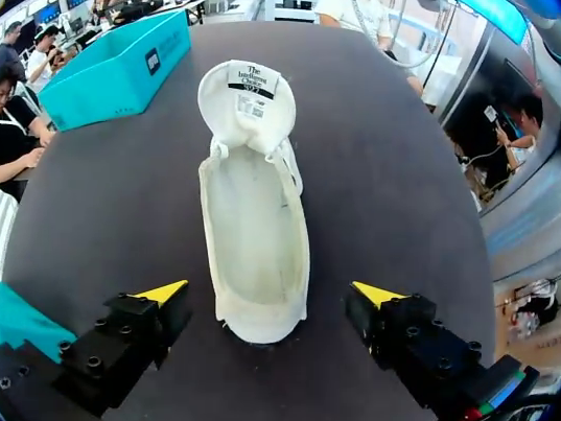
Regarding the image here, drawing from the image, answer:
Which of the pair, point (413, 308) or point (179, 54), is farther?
point (179, 54)

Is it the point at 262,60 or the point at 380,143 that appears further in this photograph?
the point at 262,60

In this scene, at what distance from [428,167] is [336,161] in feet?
0.600

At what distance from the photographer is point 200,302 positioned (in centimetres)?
21.4

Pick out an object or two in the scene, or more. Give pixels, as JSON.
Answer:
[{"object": "shoe", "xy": [253, 229]}]

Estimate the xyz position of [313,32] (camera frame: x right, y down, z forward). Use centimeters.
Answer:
(12.8, -62.8, 59.3)

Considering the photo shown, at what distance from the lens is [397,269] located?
9.60 inches

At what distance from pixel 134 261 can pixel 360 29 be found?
57.00 inches

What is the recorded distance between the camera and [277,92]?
0.135 metres

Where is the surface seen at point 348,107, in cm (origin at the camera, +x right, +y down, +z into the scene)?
(13.3, -19.7, 37.8)

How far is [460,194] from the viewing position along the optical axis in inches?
12.00

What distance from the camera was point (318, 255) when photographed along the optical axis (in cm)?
24.8

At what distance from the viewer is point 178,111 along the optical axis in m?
0.349

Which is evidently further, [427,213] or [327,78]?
[327,78]

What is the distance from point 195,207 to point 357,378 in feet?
0.935

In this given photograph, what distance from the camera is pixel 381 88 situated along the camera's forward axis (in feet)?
1.416

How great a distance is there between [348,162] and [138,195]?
1.013ft

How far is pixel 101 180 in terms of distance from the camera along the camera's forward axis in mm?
272
